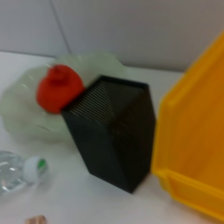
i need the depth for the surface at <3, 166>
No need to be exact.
Approx. 0.36 m

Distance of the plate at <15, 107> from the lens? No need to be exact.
Approx. 0.50 m

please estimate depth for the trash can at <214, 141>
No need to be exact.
Approx. 0.34 m

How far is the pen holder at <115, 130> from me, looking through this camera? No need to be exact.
Approx. 0.28 m

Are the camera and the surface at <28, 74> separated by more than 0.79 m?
No

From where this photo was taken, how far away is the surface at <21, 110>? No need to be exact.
Approx. 0.50 m

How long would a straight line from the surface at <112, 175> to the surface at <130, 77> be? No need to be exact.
Approx. 0.25 m

